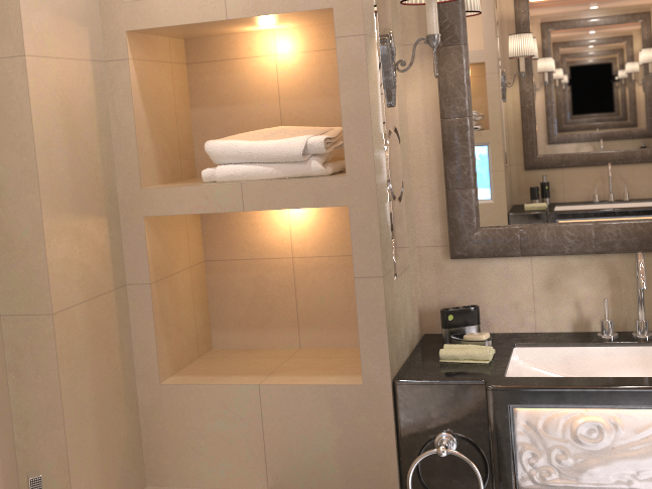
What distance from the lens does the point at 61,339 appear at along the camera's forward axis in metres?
2.29

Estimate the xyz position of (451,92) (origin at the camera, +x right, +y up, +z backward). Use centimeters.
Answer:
(39, 47, -270)

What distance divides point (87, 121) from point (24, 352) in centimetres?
63

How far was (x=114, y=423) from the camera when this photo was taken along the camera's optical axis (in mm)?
2522

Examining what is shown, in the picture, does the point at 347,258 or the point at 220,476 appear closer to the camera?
the point at 220,476

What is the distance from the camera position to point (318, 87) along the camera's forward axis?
2.74 m

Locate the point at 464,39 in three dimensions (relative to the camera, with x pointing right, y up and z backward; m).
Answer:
(0.42, 0.62, -2.68)

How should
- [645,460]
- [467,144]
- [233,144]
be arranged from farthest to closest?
1. [467,144]
2. [233,144]
3. [645,460]

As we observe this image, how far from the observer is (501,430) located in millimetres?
2310

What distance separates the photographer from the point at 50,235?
2252mm

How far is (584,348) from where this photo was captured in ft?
8.61

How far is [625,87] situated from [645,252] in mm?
494

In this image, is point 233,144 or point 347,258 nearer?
point 233,144

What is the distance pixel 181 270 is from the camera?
9.11 feet

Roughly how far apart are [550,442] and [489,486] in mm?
214

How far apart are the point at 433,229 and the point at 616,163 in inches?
23.2

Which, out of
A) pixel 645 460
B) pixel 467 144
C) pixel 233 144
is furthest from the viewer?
pixel 467 144

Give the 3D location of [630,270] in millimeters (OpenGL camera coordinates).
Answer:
(917, -79, -2681)

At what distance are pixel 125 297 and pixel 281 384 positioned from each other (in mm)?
517

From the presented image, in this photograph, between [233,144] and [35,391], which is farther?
[233,144]

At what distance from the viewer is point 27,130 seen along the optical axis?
7.19ft

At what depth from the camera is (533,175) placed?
2696mm

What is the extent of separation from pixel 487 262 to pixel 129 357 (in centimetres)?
112
